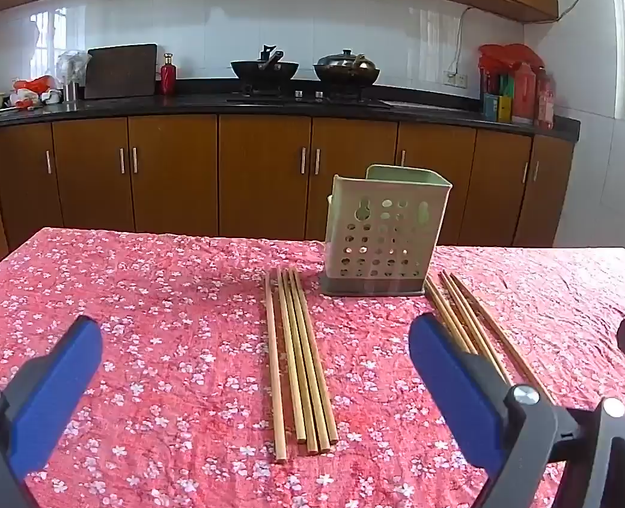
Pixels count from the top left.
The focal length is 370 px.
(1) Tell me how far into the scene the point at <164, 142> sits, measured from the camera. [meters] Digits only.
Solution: 1.355
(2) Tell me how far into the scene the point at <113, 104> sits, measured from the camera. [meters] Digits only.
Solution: 1.386
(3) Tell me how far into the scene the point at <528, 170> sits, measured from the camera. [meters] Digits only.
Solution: 1.671
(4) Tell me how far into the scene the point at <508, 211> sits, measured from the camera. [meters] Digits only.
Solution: 1.758
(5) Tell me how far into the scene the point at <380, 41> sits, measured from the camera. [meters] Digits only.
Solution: 1.814
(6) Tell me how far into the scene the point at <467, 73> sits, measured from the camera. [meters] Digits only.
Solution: 1.956
